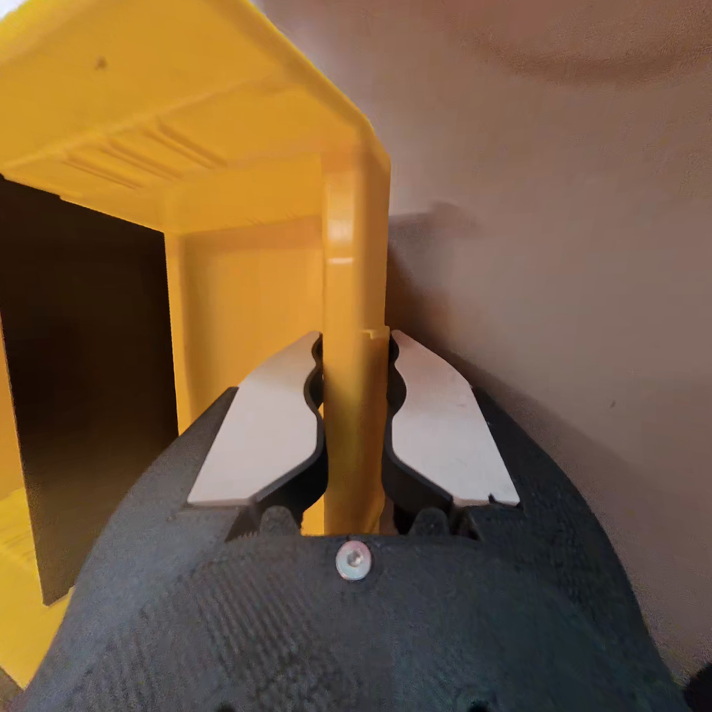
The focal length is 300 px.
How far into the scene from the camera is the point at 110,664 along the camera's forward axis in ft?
0.129

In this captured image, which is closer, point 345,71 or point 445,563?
point 445,563

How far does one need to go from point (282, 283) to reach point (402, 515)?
0.450ft

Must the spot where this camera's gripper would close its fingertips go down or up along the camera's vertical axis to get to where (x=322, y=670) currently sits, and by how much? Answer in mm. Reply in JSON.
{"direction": "down", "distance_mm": 50}

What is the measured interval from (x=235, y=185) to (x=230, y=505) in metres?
0.118

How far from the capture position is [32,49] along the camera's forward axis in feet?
0.214

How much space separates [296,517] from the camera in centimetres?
7.3

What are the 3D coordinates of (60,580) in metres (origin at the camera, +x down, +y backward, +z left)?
(0.118, -0.156, 0.155)

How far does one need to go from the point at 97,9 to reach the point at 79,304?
5.46 inches

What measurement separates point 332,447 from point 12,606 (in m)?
0.193

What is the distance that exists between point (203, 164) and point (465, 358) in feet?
0.423

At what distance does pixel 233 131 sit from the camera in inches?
3.54

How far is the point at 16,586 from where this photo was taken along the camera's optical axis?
158 mm

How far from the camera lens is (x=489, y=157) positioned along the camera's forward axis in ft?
0.398

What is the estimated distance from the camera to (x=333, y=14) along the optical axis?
0.137 m

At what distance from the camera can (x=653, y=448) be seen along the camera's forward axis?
0.113m

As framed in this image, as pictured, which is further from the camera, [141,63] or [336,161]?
[336,161]

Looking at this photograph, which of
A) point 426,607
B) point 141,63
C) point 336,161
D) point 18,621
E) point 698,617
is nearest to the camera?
point 426,607

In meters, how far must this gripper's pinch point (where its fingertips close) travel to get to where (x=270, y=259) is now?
0.066

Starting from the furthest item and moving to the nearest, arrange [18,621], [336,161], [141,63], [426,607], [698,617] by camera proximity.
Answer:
1. [18,621]
2. [698,617]
3. [336,161]
4. [141,63]
5. [426,607]

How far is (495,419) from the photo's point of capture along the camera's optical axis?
0.272 feet

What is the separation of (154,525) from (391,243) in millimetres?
133

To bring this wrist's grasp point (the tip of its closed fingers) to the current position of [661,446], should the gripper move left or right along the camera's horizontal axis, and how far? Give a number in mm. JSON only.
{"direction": "right", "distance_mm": 115}

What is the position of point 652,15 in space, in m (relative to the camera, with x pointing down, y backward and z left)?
(-0.111, -0.098, -0.097)

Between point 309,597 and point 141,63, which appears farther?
point 141,63

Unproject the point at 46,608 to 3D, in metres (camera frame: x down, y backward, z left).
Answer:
(0.129, -0.152, 0.158)

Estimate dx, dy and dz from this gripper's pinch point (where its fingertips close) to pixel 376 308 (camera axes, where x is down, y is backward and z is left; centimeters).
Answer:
(-0.8, 4.0, -0.7)
